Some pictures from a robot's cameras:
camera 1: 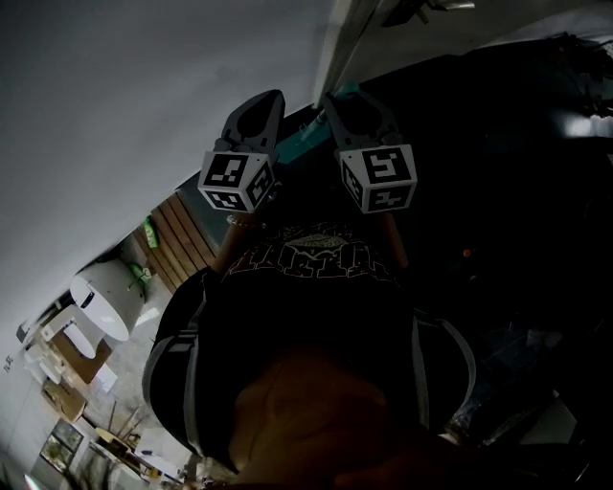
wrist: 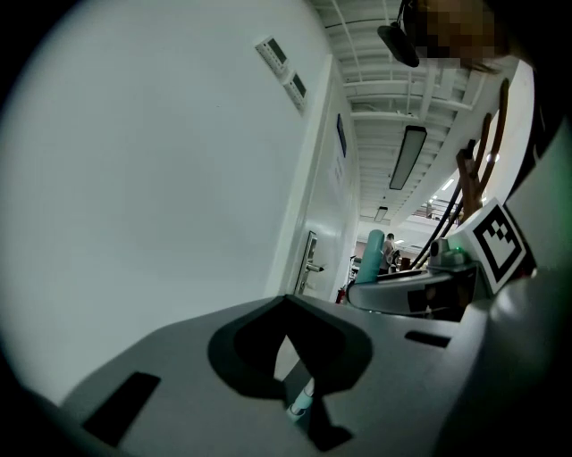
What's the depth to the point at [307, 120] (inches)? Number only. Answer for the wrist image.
13.8
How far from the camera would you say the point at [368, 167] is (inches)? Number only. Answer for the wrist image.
78.9
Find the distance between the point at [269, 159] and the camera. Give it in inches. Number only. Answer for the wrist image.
10.1
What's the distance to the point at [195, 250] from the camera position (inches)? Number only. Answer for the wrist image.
6.5
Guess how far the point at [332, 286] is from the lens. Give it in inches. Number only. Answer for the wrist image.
49.8
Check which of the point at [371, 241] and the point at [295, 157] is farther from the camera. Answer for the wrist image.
point at [295, 157]
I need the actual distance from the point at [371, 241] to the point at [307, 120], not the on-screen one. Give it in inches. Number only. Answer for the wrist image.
16.3
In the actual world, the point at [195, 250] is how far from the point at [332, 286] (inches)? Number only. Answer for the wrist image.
54.0
